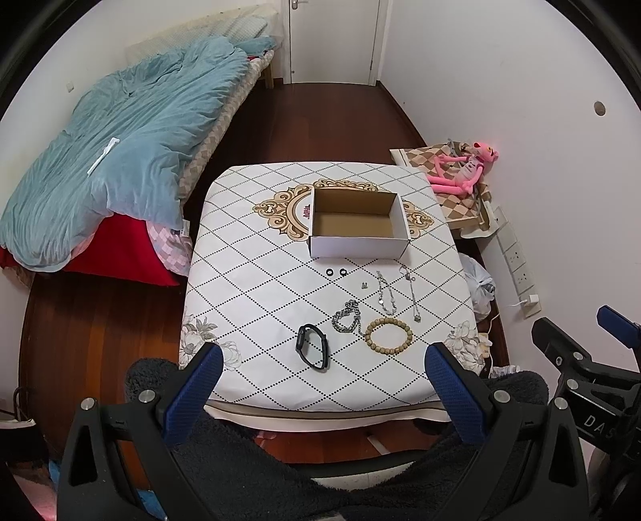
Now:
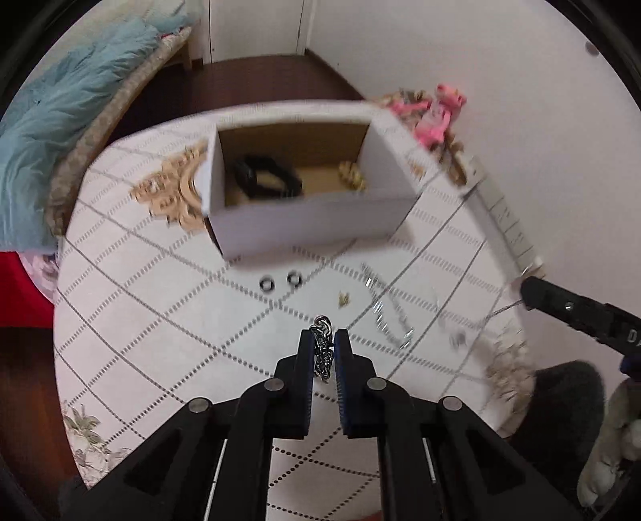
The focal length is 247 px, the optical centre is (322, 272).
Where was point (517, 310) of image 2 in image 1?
[472, 316]
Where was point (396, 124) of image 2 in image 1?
[425, 185]
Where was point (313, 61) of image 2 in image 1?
[383, 94]
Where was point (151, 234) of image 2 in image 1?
[269, 237]
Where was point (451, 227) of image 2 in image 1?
[437, 260]
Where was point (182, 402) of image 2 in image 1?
[276, 318]
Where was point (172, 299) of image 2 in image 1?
[280, 271]
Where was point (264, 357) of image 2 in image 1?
[323, 304]
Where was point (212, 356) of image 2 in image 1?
[297, 299]
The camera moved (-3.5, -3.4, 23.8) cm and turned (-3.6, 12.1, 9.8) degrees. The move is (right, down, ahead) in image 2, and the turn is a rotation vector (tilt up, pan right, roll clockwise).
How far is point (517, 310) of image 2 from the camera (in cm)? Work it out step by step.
Same point in image 1: (472, 316)
Lens distortion: too large to triangulate
Depth by eye ≈ 24.8 cm
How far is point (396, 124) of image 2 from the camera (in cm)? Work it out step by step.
Same point in image 1: (425, 185)
Lens distortion: too large to triangulate
Depth by eye ≈ 37.8 cm
